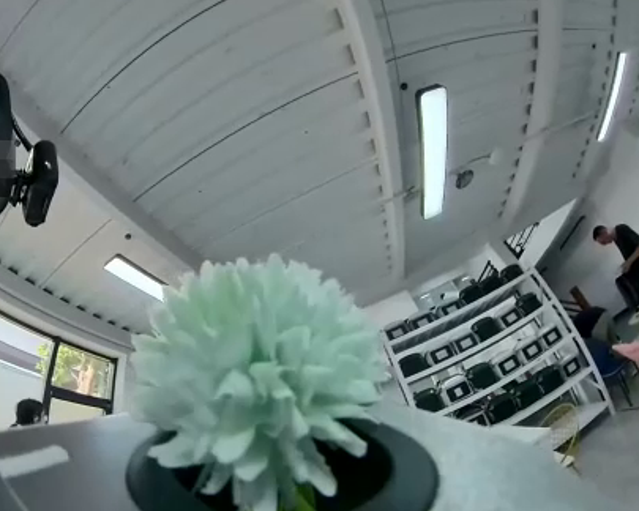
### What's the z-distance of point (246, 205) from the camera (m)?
1.904 meters

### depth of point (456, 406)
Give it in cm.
191.2 centimeters

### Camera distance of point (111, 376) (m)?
2.360 meters

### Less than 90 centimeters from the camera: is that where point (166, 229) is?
nope

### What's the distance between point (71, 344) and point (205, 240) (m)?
2.531 meters

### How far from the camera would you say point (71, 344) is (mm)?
2011 millimeters

